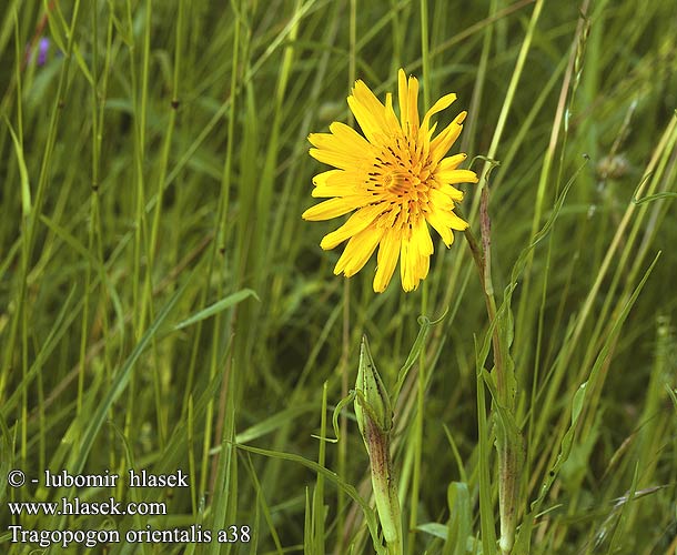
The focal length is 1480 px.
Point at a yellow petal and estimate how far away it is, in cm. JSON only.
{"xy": [386, 259], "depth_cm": 32.6}
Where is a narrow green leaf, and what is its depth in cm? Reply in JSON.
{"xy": [218, 308], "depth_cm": 40.5}
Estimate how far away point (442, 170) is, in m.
0.32
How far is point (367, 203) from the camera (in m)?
0.33
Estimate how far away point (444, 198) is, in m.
0.31
